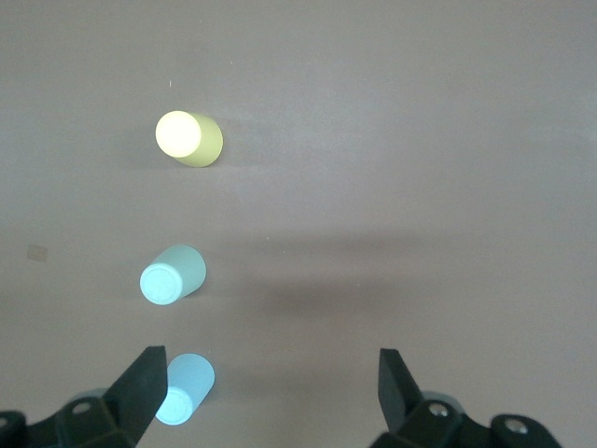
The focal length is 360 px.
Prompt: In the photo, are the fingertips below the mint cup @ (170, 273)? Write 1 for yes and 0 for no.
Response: 1

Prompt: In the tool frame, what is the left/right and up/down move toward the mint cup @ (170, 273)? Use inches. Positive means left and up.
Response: +6.1, -1.4

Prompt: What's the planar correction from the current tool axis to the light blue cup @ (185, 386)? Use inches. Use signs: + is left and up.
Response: +5.8, -8.0

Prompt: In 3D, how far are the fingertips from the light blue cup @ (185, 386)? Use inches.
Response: 15.9

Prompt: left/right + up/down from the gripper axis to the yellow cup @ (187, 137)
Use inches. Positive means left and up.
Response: +4.9, +5.3

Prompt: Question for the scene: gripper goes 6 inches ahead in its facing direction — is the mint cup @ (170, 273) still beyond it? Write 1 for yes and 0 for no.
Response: 1

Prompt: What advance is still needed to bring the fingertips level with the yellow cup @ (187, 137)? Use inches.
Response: 11.7

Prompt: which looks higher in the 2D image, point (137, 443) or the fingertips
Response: the fingertips

